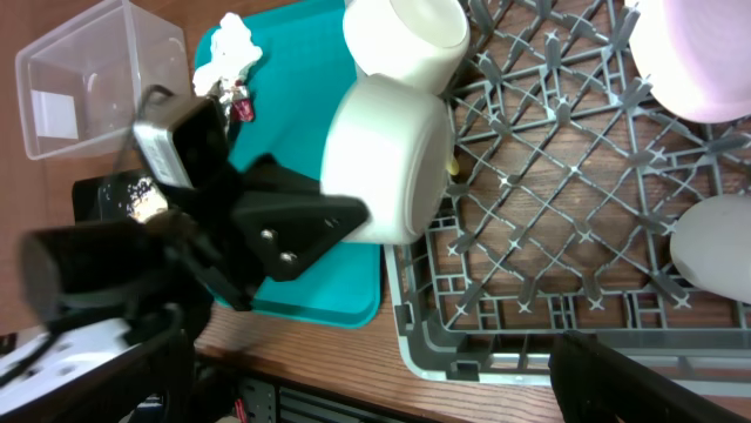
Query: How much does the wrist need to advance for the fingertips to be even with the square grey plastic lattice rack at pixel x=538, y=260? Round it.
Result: 10 inches.
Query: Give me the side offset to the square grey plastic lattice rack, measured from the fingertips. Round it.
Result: 6 inches right.
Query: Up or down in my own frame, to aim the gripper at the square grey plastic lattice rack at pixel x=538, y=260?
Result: Down.
